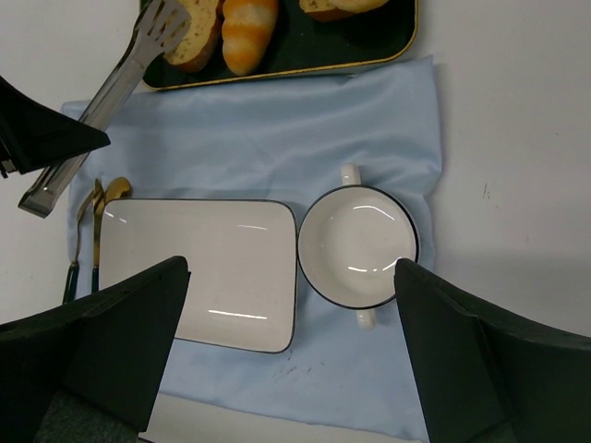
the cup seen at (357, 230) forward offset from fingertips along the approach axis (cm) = 13
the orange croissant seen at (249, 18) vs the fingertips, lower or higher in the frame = higher
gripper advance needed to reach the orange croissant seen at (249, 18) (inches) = 12
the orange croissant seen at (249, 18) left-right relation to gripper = left
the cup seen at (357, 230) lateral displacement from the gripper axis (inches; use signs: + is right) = 2
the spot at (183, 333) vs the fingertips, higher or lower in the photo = lower
